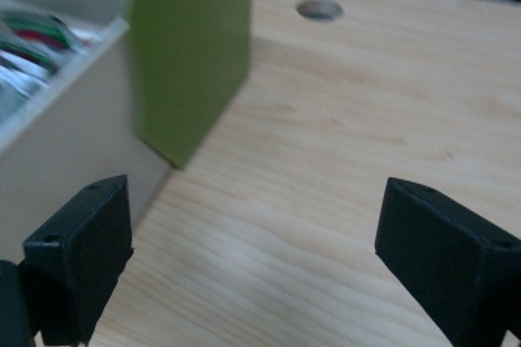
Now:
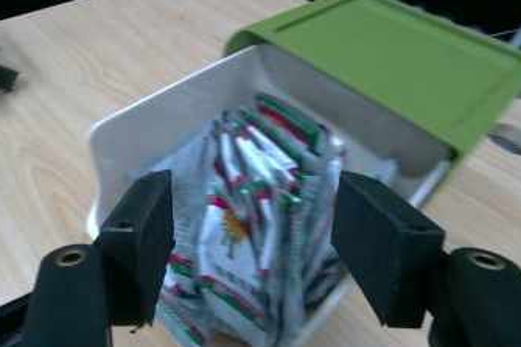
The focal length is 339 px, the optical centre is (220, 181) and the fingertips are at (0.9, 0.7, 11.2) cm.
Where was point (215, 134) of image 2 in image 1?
out of view
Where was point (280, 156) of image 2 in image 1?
[36, 69]
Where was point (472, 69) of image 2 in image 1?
out of view
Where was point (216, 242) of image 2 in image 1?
out of view
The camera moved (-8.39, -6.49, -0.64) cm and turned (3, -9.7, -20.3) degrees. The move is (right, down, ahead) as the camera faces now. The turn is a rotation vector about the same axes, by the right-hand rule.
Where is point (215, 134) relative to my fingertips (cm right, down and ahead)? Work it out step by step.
Same point in image 1: out of view, so can't triangulate
Depth by eye ≈ 22.6 cm
Right of the camera = (x − centre x) × depth ÷ focal length = (215 − 220) × 22.6 ÷ 339 = -0.3 cm
Down from the camera = (y − centre y) × depth ÷ focal length = (134 − 181) × 22.6 ÷ 339 = -3.1 cm
Offset = (right, down, depth) − fingertips = (-0.3, -3.1, 22.6) − (0.9, 0.7, 11.2) = (-1.2, -3.8, 11.4) cm
Between the fingers? no
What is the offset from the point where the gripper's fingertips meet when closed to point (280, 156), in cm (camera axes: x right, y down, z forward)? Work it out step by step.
Same point in image 1: (36, 69)
Lens distortion: small
Without the rotation = (36, 69) rotated by (-3, 9.7, 20.3) degrees = (148, 52)
Shift in x = 148 − 280 = -132 px
Pixels from centre = 148 − 220 = -72 px
Depth = (focal length × move right − pixels from centre × move ahead) ÷ shift = (339 × (-8.39) − (-72) × (-0.64)) ÷ (-132) = (-2844.21 − 46.08) ÷ (-132) = -2890.29 ÷ (-132) = 21.9 cm
Right of the camera = (x − centre x) × depth ÷ focal length = (280 − 220) × 21.9 ÷ 339 = 3.9 cm
Down from the camera = (y − centre y) × depth ÷ focal length = (156 − 181) × 21.9 ÷ 339 = -1.6 cm
Offset = (right, down, depth) − fingertips = (3.9, -1.6, 21.9) − (0.9, 0.7, 11.2) = (3.0, -2.3, 10.7) cm
Between the fingers? no
